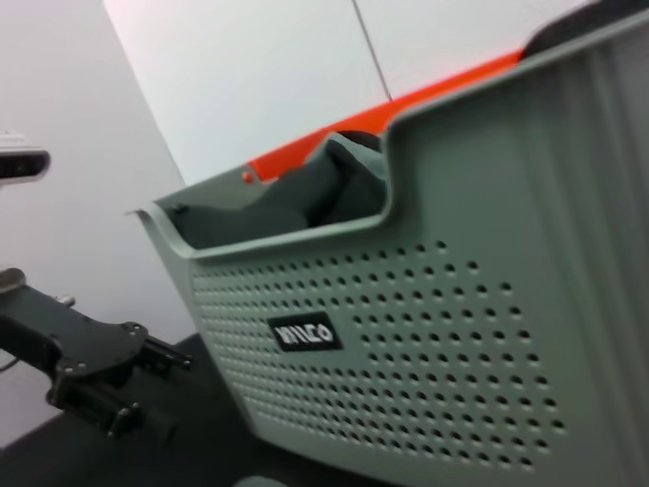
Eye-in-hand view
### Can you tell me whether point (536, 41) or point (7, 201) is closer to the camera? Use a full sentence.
Of the two, point (536, 41) and point (7, 201), the one nearest the camera is point (536, 41).

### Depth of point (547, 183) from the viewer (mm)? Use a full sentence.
As far as I can tell, point (547, 183) is 215 millimeters from the camera.

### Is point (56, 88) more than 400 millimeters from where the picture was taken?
Yes.

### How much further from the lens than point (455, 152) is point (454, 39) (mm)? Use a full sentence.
The camera's distance to point (454, 39) is greater than its distance to point (455, 152) by 323 millimeters.

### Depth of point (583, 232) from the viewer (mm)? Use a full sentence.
The camera depth at point (583, 232) is 220 millimeters.

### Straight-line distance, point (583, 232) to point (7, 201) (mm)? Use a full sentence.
The actual distance between point (583, 232) and point (7, 201) is close to 683 millimeters.

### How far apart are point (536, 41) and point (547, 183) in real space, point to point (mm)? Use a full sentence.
Taking depth into account, point (536, 41) and point (547, 183) are 133 millimeters apart.

